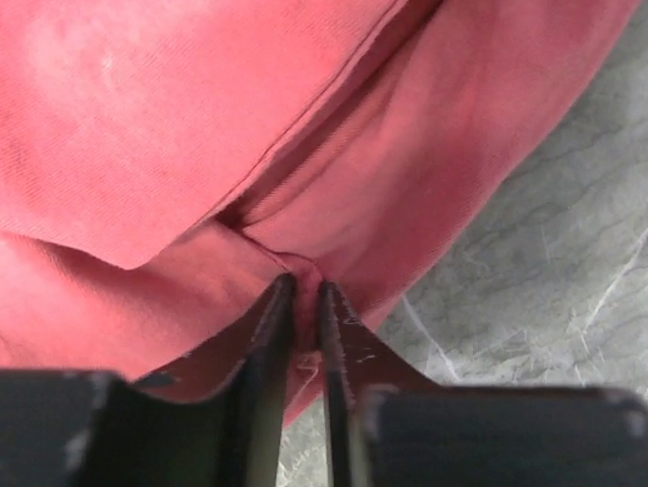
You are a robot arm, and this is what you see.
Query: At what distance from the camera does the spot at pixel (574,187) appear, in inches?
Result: 5.6
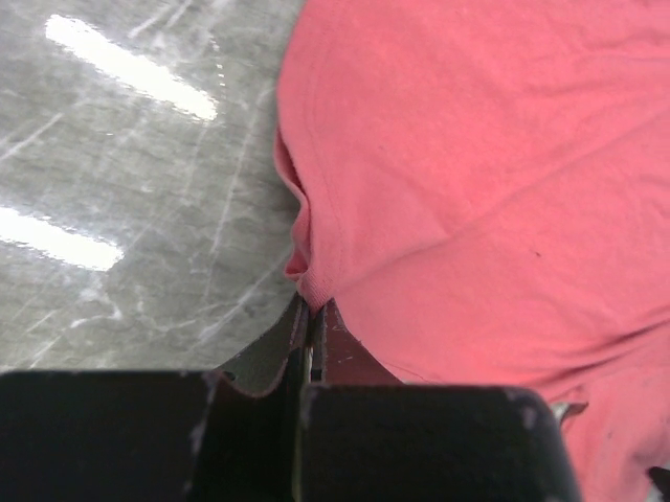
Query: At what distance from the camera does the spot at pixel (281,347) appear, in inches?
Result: 3.7
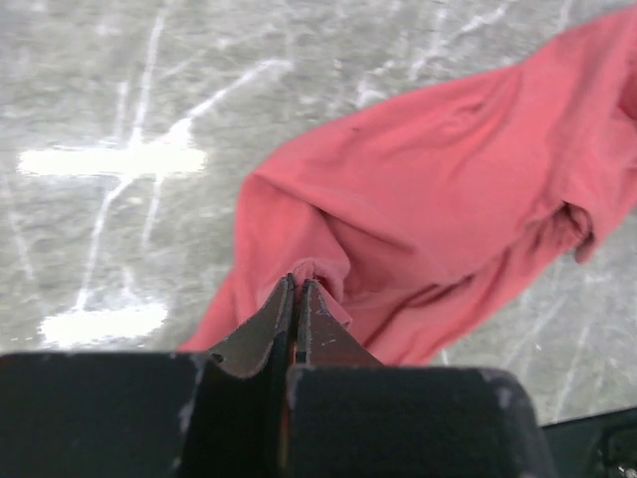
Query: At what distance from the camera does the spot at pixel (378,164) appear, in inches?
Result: 11.2
